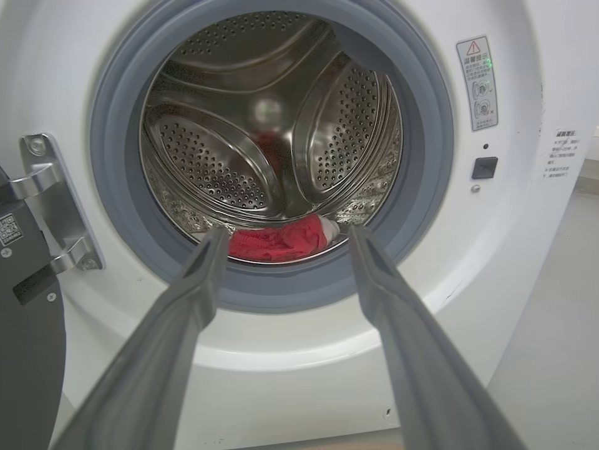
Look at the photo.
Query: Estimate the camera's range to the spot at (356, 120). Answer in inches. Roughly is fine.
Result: The depth is 26in.
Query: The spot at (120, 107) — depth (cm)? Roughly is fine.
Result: The spot at (120, 107) sits about 25cm away.
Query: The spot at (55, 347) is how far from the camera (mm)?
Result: Estimated at 272mm.
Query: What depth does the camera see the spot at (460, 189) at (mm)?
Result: The spot at (460, 189) sits about 322mm away.
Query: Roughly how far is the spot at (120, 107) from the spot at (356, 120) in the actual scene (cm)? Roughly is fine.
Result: Around 52cm.
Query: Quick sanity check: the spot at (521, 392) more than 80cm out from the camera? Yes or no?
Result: No.
